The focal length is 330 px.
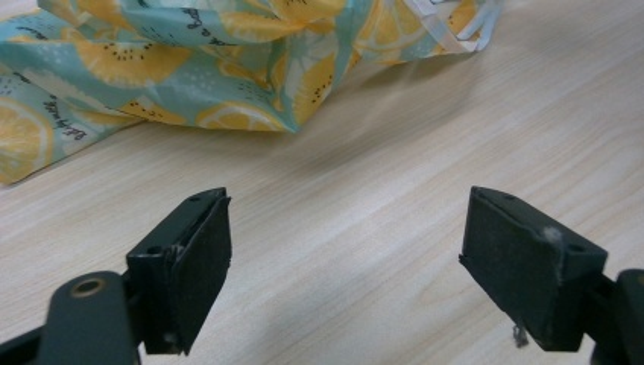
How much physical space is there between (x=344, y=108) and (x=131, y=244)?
0.433ft

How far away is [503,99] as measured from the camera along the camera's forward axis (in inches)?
8.01

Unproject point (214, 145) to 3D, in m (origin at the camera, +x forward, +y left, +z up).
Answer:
(0.181, 0.059, 0.021)

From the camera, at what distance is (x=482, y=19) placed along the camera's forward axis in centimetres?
24.3

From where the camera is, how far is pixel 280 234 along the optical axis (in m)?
0.151

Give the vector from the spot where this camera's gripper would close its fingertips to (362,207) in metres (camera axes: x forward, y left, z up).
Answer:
(0.046, -0.010, -0.005)

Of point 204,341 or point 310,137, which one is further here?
point 310,137

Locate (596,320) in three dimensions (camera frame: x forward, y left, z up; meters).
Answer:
(0.063, -0.053, -0.026)

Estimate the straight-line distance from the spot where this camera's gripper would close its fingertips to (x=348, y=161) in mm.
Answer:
64

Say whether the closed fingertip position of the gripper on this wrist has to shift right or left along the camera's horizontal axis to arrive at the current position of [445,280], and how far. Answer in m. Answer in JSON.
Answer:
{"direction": "right", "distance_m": 0.043}

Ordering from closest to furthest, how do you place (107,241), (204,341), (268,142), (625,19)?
1. (204,341)
2. (107,241)
3. (268,142)
4. (625,19)

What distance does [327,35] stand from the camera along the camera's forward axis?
0.151m

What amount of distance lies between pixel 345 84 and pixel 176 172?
114 mm

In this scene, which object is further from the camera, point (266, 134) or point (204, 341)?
point (266, 134)

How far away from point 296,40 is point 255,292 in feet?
0.375

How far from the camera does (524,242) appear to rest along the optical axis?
0.239ft

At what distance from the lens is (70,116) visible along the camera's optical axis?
0.180 meters

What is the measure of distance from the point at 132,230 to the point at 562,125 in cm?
23.9

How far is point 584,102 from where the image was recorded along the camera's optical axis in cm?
20.3

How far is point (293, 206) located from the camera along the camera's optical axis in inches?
6.29

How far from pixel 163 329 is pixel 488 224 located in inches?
3.14

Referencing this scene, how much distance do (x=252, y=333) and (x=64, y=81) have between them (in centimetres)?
15.8

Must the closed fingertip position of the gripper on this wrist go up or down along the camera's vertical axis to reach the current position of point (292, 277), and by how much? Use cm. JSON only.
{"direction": "down", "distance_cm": 3.3}

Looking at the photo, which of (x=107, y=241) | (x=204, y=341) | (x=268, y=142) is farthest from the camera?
(x=268, y=142)

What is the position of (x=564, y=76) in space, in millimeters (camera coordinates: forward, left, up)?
(217, -160, 70)

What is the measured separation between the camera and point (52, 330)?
51 mm
